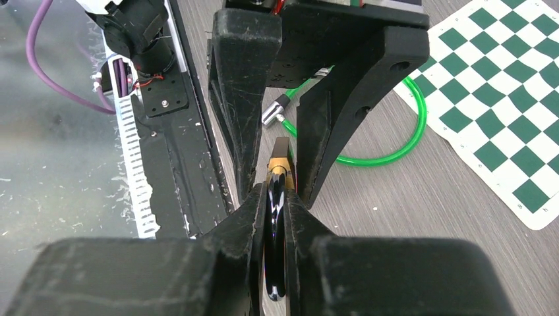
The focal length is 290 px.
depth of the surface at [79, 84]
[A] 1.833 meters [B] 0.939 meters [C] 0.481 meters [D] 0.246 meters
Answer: C
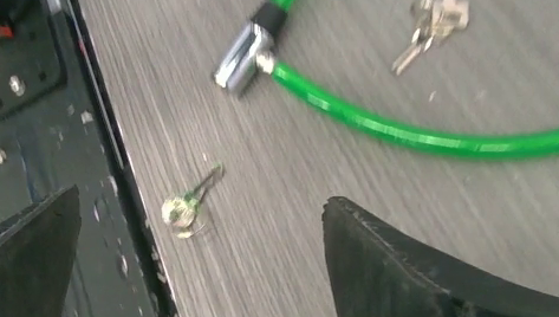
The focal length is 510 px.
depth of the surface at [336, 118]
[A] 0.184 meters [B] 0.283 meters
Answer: B
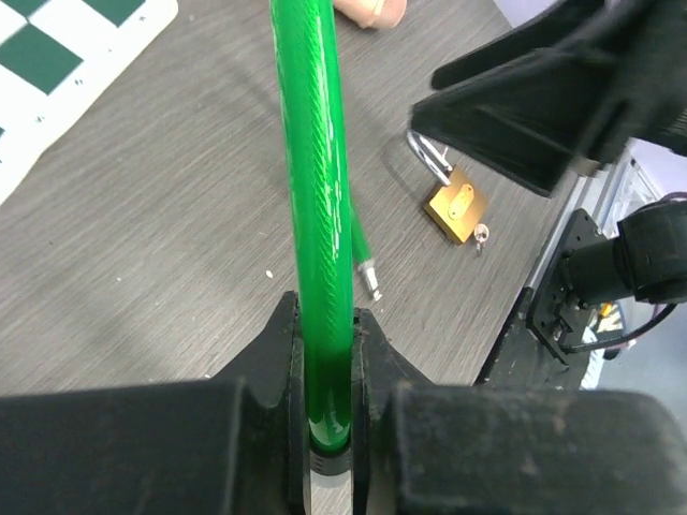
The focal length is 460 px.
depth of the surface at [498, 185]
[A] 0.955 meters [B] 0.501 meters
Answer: B
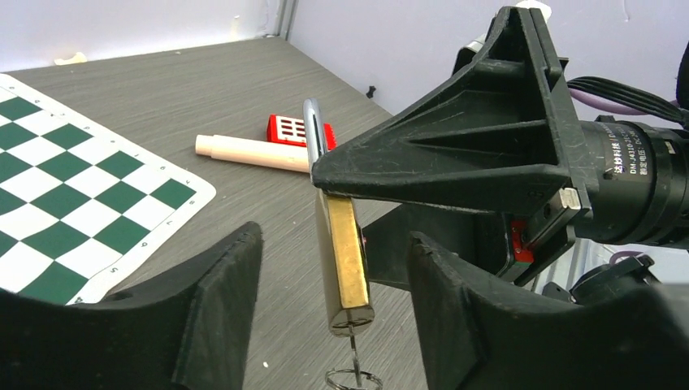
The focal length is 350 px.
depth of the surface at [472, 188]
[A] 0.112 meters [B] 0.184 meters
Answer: A
